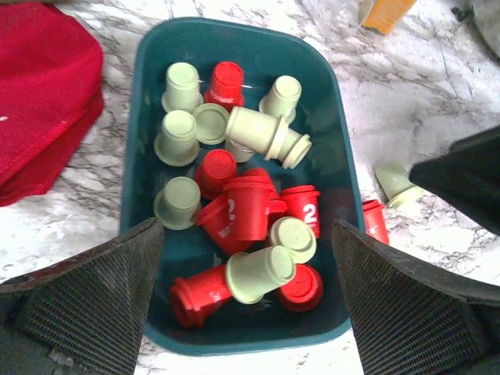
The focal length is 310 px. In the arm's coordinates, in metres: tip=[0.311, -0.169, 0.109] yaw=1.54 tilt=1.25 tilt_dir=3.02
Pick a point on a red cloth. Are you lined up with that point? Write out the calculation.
Red cloth: at (51, 58)
Where the gripper would land if lowered straight down: (206, 255)
Error right in the picture: about -0.133 m
Error up in the picture: about 0.144 m
Picture right, in the arm's axes = (cos(yaw), sin(yaw)) = (cos(1.54), sin(1.54)) = (0.031, 1.000)
Picture up, in the arm's axes = (-sin(yaw), cos(yaw)) = (-1.000, 0.031)
Move = error right * picture right + error up * picture up = -0.133 * (0.031, 1.000) + 0.144 * (-1.000, 0.031) = (-0.148, -0.129) m
Goal = tip + move = (0.311, -0.169) + (-0.148, -0.129) = (0.163, -0.298) m
Length of the move = sqrt((-0.148)^2 + (-0.129)^2) = 0.196 m
Lined up (within 0.02 m)? 0.196 >= 0.02, so no
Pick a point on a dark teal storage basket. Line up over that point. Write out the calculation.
Dark teal storage basket: at (268, 55)
Where the gripper would land if lowered straight down: (206, 255)
Error right in the picture: about 0.041 m
Error up in the picture: about 0.174 m
Picture right, in the arm's axes = (cos(yaw), sin(yaw)) = (cos(1.54), sin(1.54)) = (0.031, 1.000)
Picture up, in the arm's axes = (-sin(yaw), cos(yaw)) = (-1.000, 0.031)
Move = error right * picture right + error up * picture up = 0.041 * (0.031, 1.000) + 0.174 * (-1.000, 0.031) = (-0.173, 0.046) m
Goal = tip + move = (0.311, -0.169) + (-0.173, 0.046) = (0.138, -0.123) m
Length of the move = sqrt((-0.173)^2 + 0.046^2) = 0.179 m
Lined up before the move (within 0.02 m)? 0.179 >= 0.02, so no
